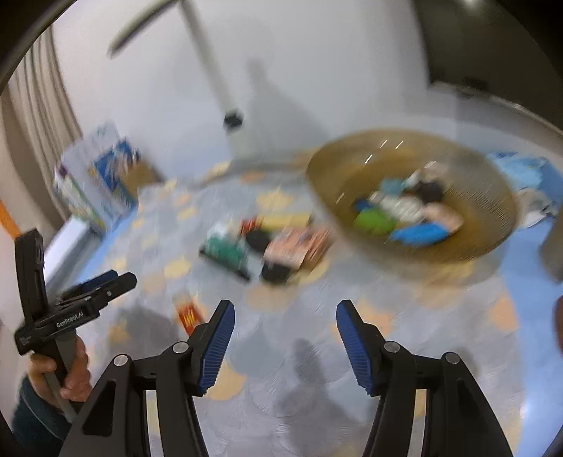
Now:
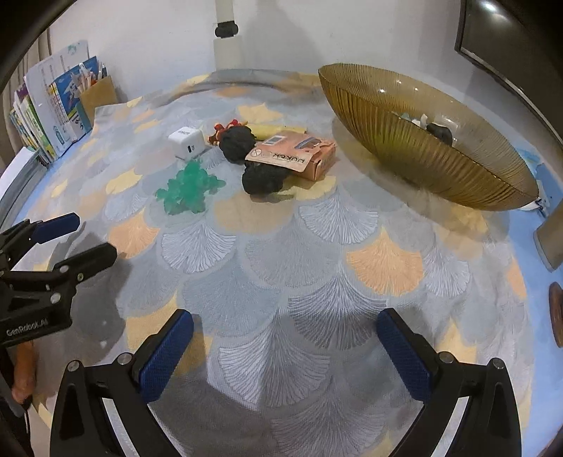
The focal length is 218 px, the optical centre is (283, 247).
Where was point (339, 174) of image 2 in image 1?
[332, 257]
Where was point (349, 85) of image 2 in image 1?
[341, 162]
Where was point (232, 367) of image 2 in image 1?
[256, 392]
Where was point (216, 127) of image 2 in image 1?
[242, 224]
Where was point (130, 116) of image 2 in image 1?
[170, 199]
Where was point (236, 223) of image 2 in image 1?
[260, 304]
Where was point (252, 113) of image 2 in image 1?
[269, 201]
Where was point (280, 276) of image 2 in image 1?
[287, 339]
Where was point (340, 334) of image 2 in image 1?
[322, 374]
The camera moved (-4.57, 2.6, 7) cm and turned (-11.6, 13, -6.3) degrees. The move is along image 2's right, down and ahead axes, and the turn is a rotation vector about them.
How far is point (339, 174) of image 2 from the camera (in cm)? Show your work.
Match in image 1: (332, 257)
Lens distortion: small
Corrected for the turn = (332, 257) rotated by (11.6, -13, 6.3) degrees = (283, 215)
Disparity in x = 283 - 339 = -56 px
Pixels from centre = 283 - 283 = 0 px
Depth = (focal length × move right - pixels from centre × move ahead) / disparity = (218 × (-4.57) - 0 × 7) / (-56) = (-996.26 - 0) / (-56) = -996.26 / (-56) = 17.8 cm
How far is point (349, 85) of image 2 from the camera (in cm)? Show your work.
Match in image 1: (341, 162)
Lens distortion: too large to triangulate
Estimated depth ≈ 20.4 cm
